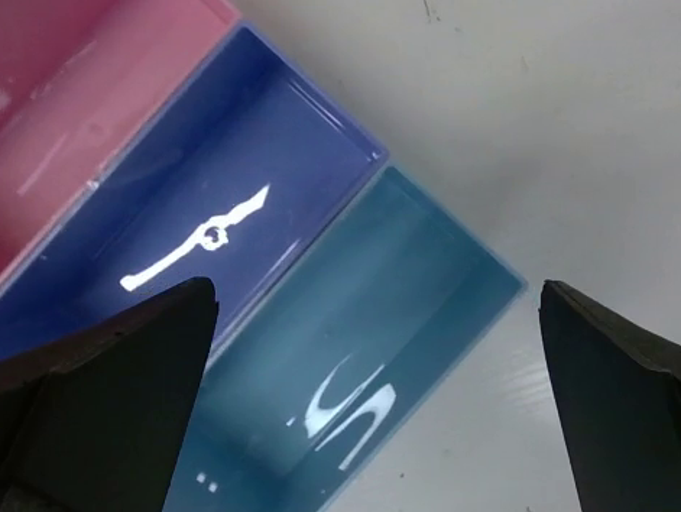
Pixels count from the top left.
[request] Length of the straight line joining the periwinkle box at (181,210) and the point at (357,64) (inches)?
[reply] 4.4 in.
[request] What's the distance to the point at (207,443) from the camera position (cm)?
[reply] 29.2 cm.
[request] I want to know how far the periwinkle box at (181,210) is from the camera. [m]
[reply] 0.284 m.
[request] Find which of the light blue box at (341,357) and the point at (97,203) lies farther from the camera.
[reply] The light blue box at (341,357).
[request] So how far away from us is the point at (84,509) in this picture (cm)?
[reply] 9.6 cm.
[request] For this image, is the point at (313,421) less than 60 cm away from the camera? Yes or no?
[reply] Yes.
